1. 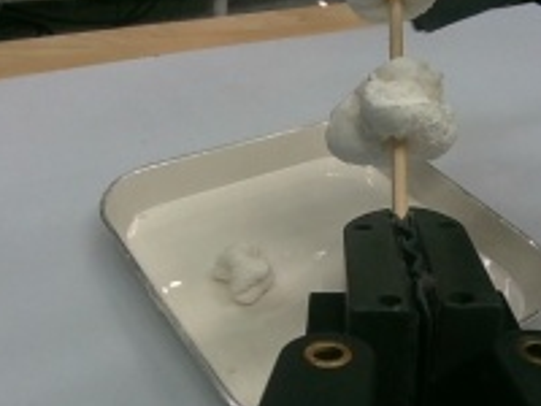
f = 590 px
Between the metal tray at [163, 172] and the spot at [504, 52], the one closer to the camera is the metal tray at [163, 172].
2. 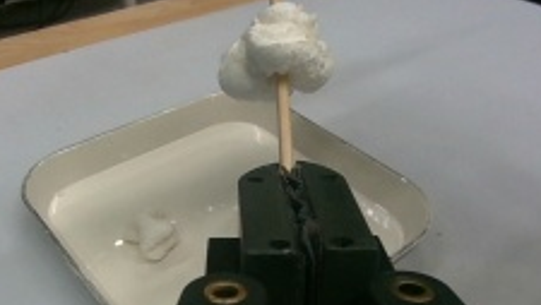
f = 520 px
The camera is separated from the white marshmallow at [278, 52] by 175 mm.
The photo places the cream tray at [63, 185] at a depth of 257 mm.
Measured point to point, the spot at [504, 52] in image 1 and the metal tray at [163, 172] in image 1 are 317 mm apart.
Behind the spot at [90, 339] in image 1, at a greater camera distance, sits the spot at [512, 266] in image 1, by 32 mm.
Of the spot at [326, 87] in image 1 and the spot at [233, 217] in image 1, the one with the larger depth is the spot at [326, 87] in image 1.
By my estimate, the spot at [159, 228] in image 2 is 220 mm from the camera.
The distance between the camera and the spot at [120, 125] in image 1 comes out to 330 mm.
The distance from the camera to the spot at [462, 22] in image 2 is 467 mm.
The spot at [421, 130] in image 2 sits 326 mm from the camera.
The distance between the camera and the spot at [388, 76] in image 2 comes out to 383 mm.
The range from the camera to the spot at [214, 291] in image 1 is 234 mm.
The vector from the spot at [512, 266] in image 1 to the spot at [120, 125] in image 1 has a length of 214 mm.
